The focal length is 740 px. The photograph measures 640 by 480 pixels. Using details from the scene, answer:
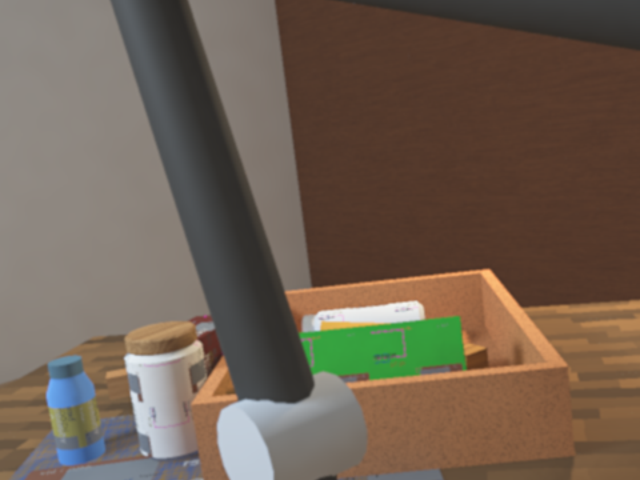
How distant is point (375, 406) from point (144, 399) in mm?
216

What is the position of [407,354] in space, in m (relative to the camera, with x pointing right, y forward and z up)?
(0.080, 0.666, -0.104)

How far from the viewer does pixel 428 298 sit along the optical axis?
95.7 centimetres

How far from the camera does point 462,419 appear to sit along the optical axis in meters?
0.577

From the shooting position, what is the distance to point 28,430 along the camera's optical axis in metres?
0.803

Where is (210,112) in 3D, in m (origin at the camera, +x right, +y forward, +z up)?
(-0.067, 0.457, 0.078)

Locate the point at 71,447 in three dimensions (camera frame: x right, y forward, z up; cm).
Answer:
(-23.0, 68.9, -19.2)

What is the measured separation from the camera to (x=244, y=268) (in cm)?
43.7

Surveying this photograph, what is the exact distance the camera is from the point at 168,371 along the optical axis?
654 mm

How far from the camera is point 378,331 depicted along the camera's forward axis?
2.205 ft

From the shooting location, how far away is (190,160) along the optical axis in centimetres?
44.7

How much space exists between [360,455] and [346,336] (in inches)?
9.31

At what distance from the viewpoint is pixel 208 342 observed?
813 millimetres

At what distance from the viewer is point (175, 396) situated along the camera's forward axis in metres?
0.658
